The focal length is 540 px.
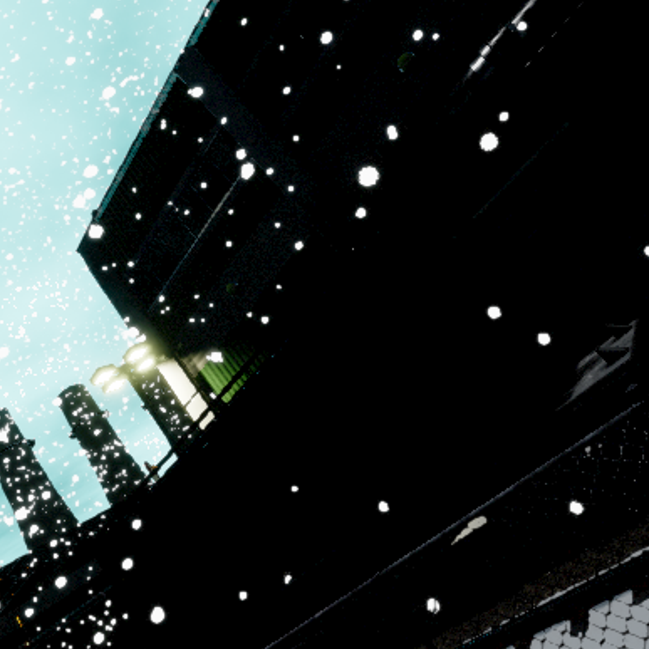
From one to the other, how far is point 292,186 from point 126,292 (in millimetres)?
8221

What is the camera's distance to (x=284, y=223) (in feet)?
49.6

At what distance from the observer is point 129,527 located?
41.3 ft

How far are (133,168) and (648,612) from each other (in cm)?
1765

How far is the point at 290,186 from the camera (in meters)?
14.1

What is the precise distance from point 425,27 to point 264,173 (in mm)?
5702

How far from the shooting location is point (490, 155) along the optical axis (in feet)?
39.5

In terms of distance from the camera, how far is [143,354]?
1828 cm

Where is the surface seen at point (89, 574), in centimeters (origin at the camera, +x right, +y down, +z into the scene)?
(-1553, 1611, 3586)

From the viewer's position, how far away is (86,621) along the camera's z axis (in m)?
33.0

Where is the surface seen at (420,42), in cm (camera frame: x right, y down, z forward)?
(223, -672, 1229)

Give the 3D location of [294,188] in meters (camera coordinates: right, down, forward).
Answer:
(-0.88, -3.82, 14.50)

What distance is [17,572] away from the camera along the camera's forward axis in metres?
33.0

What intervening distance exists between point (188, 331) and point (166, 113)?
284 inches

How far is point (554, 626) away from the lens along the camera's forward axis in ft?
20.9

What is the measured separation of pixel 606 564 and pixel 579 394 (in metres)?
1.99

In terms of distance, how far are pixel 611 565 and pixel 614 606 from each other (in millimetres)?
1173

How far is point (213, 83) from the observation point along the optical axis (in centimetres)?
1520
